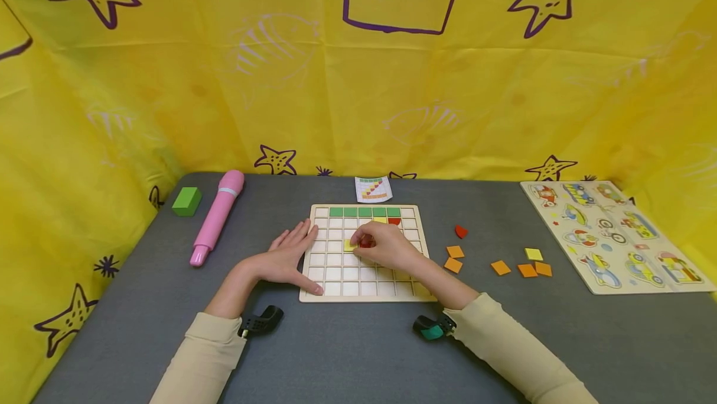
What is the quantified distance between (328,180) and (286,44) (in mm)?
299

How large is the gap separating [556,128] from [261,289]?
0.655 meters

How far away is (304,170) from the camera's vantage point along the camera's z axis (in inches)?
25.32

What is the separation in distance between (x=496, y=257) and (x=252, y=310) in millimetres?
434

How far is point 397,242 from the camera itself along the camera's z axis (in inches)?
16.75

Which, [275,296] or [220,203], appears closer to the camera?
[275,296]

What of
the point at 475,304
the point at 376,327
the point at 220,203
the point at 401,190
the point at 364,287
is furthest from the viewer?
the point at 401,190

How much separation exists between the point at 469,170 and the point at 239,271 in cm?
53.1

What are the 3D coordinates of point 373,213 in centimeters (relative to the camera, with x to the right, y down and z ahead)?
(3.1, 2.7, 56.8)

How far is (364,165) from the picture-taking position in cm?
62.8

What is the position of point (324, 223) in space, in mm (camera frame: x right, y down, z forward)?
(-68, 47, 546)

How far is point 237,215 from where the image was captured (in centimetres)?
55.6

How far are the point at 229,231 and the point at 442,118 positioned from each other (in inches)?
18.53

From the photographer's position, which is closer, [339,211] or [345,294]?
[345,294]

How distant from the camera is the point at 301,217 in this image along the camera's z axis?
1.805 feet

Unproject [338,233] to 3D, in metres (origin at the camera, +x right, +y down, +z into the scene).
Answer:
(-0.038, 0.068, 0.528)

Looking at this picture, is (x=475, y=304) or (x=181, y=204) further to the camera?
(x=181, y=204)

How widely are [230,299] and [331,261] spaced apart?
175 mm

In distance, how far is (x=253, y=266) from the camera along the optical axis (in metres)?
0.403

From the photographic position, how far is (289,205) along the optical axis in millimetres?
577

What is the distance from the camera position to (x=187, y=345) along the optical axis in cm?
32.5

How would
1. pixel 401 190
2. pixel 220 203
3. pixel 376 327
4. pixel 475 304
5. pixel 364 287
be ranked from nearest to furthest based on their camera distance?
pixel 475 304, pixel 376 327, pixel 364 287, pixel 220 203, pixel 401 190

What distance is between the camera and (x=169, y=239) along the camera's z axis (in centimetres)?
51.1
